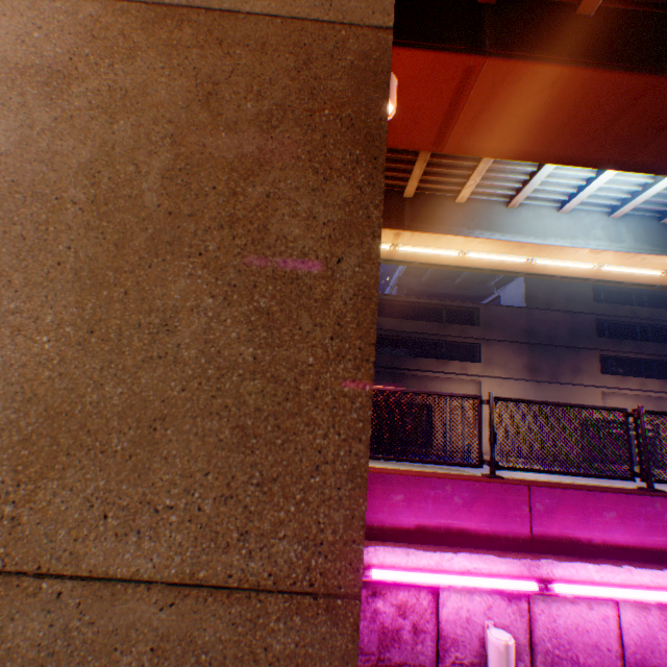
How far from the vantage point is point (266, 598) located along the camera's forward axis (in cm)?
65

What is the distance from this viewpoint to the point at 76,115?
0.89m

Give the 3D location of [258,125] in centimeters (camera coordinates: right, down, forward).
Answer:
(-20, -57, 91)

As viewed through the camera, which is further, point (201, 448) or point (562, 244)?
point (562, 244)

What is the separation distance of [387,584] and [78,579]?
189 inches

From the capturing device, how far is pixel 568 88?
19.5ft

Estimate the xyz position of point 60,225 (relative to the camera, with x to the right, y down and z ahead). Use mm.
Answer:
(-668, -264, 817)

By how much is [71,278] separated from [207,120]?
54cm

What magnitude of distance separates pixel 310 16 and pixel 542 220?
12702mm

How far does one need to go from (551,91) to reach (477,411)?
590 cm

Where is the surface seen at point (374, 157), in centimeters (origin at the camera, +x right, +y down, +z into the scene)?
(11, -47, 90)

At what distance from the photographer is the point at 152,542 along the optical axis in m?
0.67

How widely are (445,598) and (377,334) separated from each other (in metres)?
22.7

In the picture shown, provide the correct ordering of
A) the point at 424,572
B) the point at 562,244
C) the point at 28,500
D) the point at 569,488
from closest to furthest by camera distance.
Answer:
1. the point at 28,500
2. the point at 424,572
3. the point at 569,488
4. the point at 562,244

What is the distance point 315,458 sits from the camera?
28.2 inches

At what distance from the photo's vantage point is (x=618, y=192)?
1060cm

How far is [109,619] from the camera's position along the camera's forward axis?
0.63 m

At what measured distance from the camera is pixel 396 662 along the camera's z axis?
164 inches

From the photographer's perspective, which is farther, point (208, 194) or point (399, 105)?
point (399, 105)

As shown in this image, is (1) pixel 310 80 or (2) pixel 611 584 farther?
(2) pixel 611 584

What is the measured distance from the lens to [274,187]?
34.1 inches

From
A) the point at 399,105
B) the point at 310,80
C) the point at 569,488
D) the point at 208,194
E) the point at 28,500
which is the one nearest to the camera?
the point at 28,500

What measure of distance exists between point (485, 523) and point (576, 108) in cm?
753
